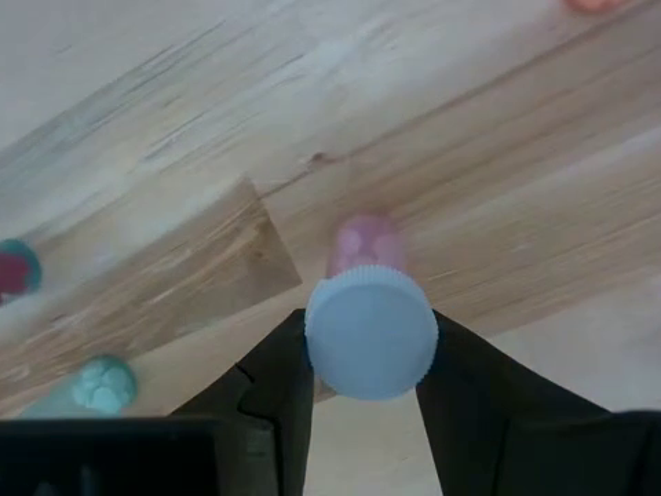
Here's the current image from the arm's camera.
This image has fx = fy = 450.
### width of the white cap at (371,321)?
about 2.5 cm

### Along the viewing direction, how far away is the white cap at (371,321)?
about 8.6 cm

